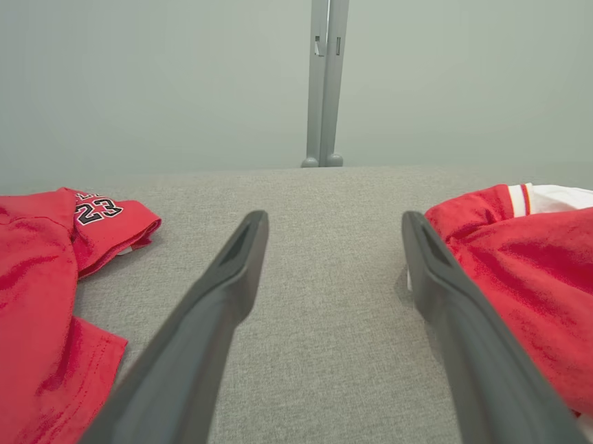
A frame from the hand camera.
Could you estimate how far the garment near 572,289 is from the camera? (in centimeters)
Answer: Relative to the camera, the garment near 572,289 sits at a depth of 19.2 centimeters.
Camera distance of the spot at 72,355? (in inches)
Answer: Relative to the camera, the spot at 72,355 sits at a depth of 8.7 inches.
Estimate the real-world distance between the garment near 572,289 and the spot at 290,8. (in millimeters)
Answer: The distance from the garment near 572,289 to the spot at 290,8 is 643 millimeters.
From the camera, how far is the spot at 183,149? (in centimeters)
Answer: The estimated depth of the spot at 183,149 from the camera is 74.4 centimeters.
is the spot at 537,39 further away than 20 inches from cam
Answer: Yep
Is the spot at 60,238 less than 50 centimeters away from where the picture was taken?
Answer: Yep
